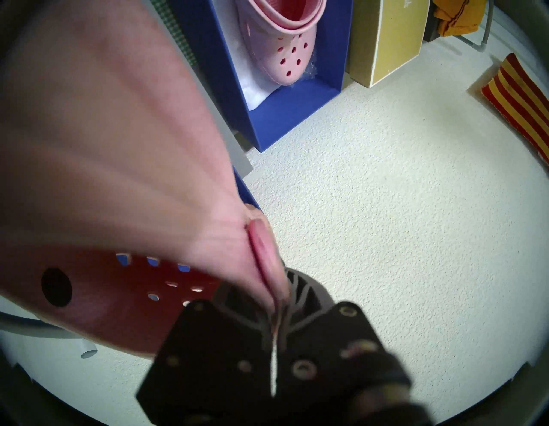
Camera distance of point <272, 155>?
About 35.1 centimetres.
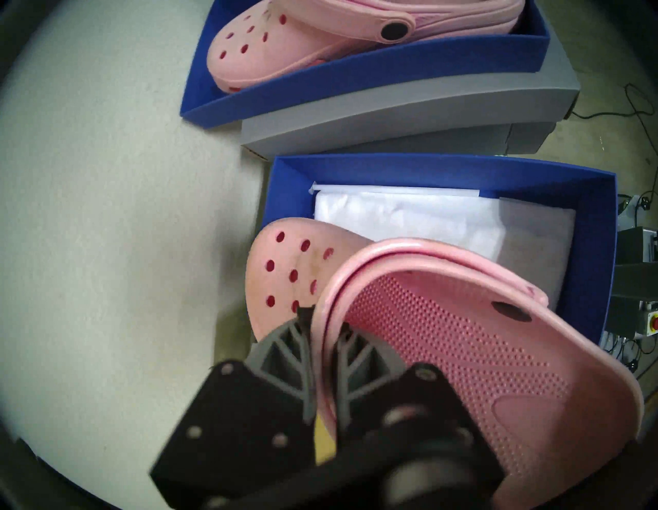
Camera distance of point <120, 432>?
About 18.9 centimetres.
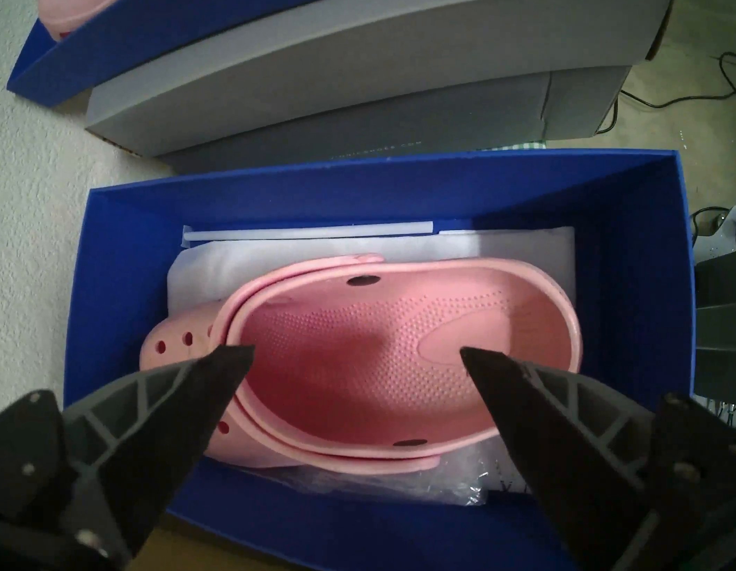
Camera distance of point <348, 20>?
About 10.9 centimetres.
